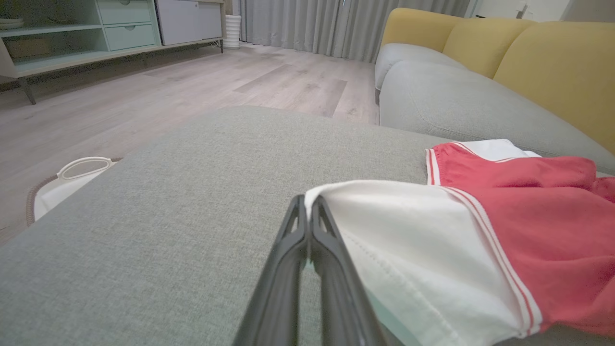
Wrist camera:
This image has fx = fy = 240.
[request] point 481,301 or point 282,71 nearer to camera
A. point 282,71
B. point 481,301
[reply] B
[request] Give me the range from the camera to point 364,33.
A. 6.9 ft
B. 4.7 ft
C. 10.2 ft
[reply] C
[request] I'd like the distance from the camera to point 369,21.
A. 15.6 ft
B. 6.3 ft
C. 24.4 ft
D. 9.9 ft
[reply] D
